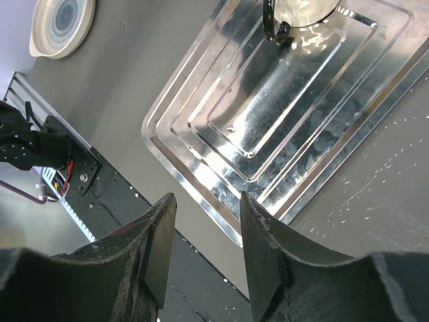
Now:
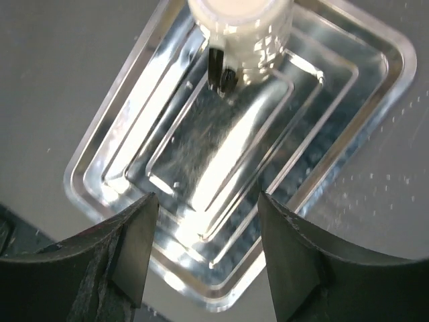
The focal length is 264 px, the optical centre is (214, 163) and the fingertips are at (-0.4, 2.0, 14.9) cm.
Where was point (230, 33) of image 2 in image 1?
out of view
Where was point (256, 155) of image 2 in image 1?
[304, 101]
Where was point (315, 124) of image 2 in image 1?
[365, 69]
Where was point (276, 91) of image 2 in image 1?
[328, 42]
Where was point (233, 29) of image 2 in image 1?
out of view
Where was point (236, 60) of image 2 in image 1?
[290, 12]
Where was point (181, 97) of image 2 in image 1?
[243, 55]
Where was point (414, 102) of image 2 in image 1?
out of view
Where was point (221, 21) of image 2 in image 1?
out of view
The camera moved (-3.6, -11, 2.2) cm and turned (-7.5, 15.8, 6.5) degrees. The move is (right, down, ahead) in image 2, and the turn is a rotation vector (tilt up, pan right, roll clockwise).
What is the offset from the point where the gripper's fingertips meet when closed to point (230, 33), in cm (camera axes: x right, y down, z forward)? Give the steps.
In image 1: out of view, so can't triangulate
Estimated depth ≈ 19.7 cm
Right of the camera = (x - centre x) * depth / focal length = (230 - 214) * 19.7 / 264 = 1.2 cm
Down from the camera = (y - centre y) * depth / focal length = (33 - 163) * 19.7 / 264 = -9.7 cm
From the fingertips = (right, down, depth) - fingertips = (1.2, -9.7, 19.7) - (-0.4, 2.0, 14.9) = (1.6, -11.7, 4.8) cm
If I closed now, would that point be between the fingertips? no
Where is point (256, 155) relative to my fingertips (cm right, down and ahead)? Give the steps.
In image 1: (304, 101)
Lens distortion: small
With the camera's turn undone = (304, 101) rotated by (7.5, -15.8, -6.5) degrees = (221, 61)
Disparity in y = 61 - 155 = -94 px
Pixels from centre = 61 - 163 = -102 px
Depth = (focal length * move down - pixels from centre * move ahead) / disparity = (264 * (-11) - (-102) * 2.2) / (-94) = (-2904 - (-224.4)) / (-94) = -2679.6 / (-94) = 28.5 cm
Right of the camera = (x - centre x) * depth / focal length = (256 - 214) * 28.5 / 264 = 4.5 cm
Down from the camera = (y - centre y) * depth / focal length = (155 - 163) * 28.5 / 264 = -0.9 cm
From the fingertips = (right, down, depth) - fingertips = (4.5, -0.9, 28.5) - (-0.4, 2.0, 14.9) = (4.9, -2.9, 13.6) cm
If I closed now, would that point be between the fingertips? no
